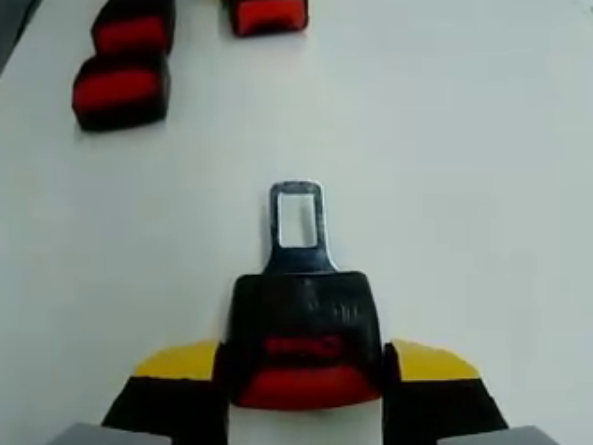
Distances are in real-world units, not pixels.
line length the spot at (162, 83) to the spot at (393, 259): 5.5 in
front-most of the spot at (393, 259), the spot at (432, 130): the spot at (393, 259)
the spot at (436, 329) range from camera: 5.8 in
range the spot at (583, 340) to the spot at (273, 149): 7.3 in
distance to the spot at (273, 149) minus distance to the spot at (291, 338): 2.8 in
the spot at (583, 340) depth: 5.6 in
camera range to the spot at (162, 83): 6.9 in
